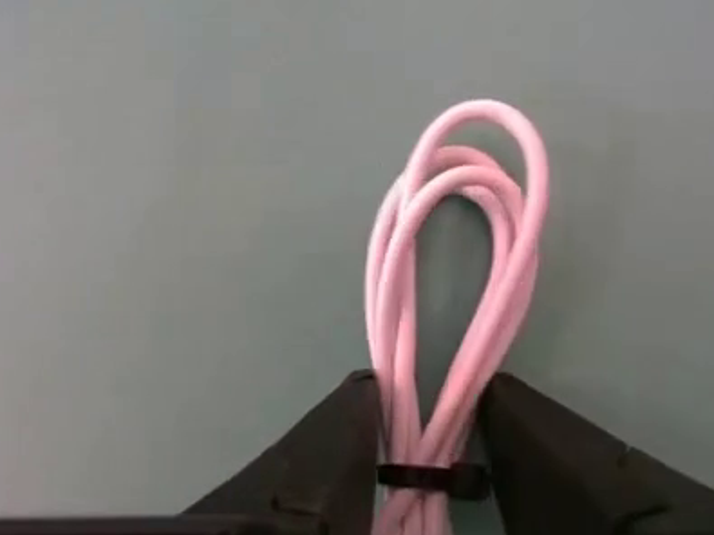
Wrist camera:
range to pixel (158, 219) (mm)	110
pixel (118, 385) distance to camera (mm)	109
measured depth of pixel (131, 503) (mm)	107
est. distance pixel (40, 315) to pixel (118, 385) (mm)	20
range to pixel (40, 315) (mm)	112
